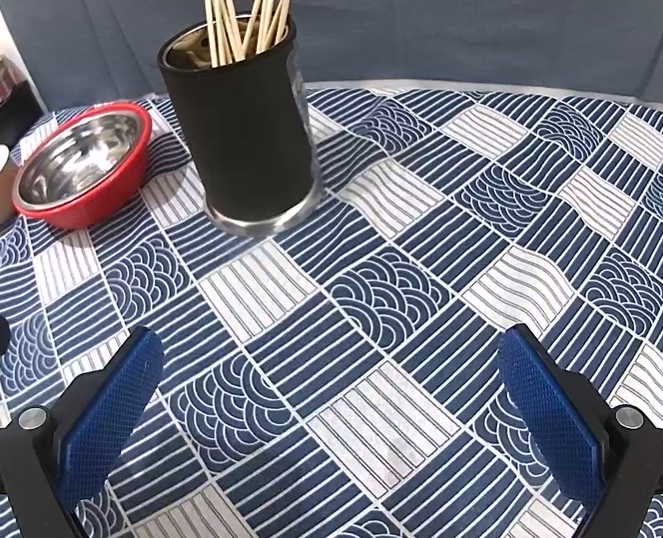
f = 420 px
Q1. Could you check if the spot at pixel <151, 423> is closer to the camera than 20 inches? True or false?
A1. True

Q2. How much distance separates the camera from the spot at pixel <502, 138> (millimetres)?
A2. 408 millimetres or so.

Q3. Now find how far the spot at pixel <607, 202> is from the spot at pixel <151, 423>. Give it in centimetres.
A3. 44.3 centimetres or so.

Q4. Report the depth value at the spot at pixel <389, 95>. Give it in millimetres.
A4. That's 463 millimetres.

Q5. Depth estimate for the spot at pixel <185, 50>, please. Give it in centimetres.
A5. It's about 28.7 centimetres away.

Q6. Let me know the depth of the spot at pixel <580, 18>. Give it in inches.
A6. 13.7 inches from the camera.

